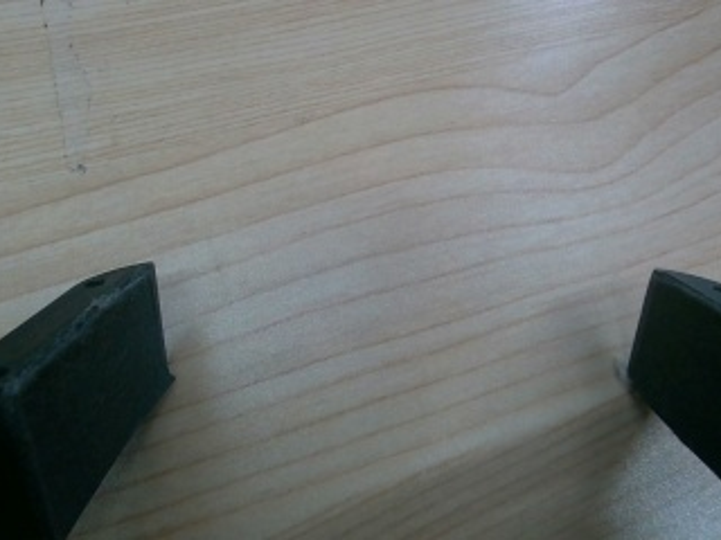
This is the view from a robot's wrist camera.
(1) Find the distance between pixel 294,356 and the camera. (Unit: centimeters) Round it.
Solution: 10 centimeters.
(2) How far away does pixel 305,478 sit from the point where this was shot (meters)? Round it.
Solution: 0.09 meters.
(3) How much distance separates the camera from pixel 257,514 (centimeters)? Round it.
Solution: 9 centimeters.
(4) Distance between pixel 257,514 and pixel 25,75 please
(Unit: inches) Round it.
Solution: 5 inches.
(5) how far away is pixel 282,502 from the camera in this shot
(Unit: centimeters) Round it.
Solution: 9 centimeters.
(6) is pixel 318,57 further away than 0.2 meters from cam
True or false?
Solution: False.
